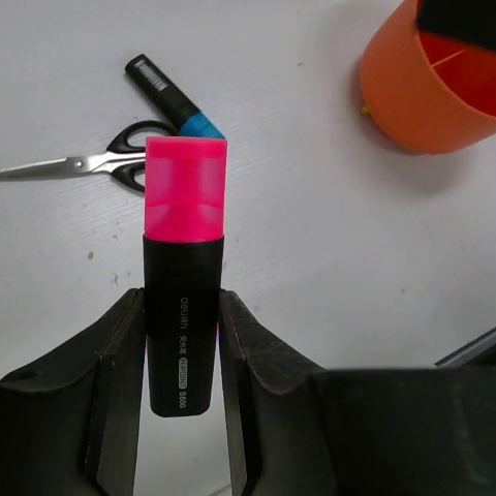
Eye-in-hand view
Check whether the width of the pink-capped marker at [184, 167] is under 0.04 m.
yes
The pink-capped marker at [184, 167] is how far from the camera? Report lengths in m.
approximately 0.121 m
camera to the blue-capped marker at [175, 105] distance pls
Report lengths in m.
approximately 0.342 m
